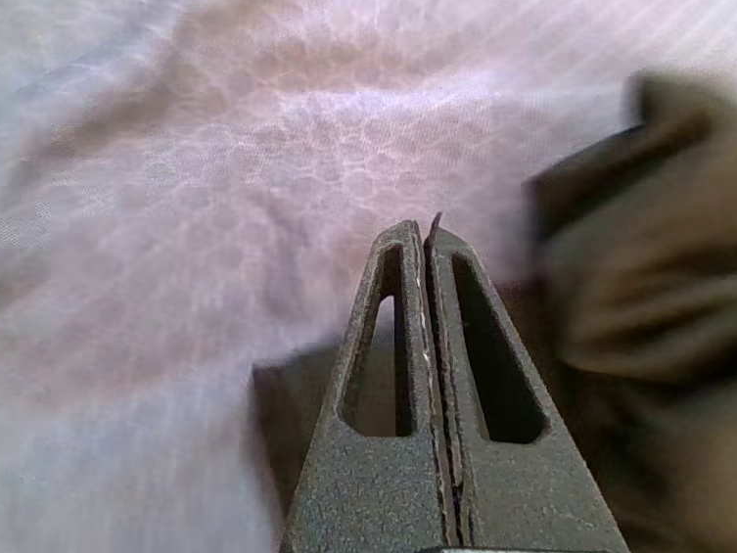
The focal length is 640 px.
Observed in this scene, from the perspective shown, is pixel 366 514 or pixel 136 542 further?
pixel 136 542

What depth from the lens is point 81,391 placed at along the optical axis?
119mm

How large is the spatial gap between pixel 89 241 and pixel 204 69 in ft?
0.14

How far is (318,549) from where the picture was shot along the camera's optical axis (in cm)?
7.0

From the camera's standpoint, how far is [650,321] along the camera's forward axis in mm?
143

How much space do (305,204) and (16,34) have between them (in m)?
0.07

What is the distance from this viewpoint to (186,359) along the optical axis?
12.6 centimetres

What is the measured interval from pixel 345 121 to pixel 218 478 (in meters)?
0.08

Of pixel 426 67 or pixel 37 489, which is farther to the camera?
pixel 426 67

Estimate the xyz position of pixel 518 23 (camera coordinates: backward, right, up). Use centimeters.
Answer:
(-17.0, 4.0, 6.8)

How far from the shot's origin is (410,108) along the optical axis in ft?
0.50

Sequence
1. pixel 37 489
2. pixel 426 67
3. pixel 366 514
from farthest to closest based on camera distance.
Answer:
pixel 426 67, pixel 37 489, pixel 366 514

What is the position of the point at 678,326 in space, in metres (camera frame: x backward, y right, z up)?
(-0.146, 0.071, -0.011)

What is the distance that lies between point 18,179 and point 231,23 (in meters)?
0.06

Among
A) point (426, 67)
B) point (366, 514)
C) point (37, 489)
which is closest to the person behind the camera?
point (366, 514)

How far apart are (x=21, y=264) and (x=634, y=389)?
130mm

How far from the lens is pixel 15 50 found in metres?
0.12

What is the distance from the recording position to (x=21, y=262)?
119mm

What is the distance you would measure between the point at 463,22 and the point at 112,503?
13.9cm

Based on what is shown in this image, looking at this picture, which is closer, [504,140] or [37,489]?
[37,489]

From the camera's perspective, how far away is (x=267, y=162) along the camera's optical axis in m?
0.14

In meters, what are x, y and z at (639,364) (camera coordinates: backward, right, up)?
(-0.140, 0.059, -0.019)

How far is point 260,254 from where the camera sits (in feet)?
0.44
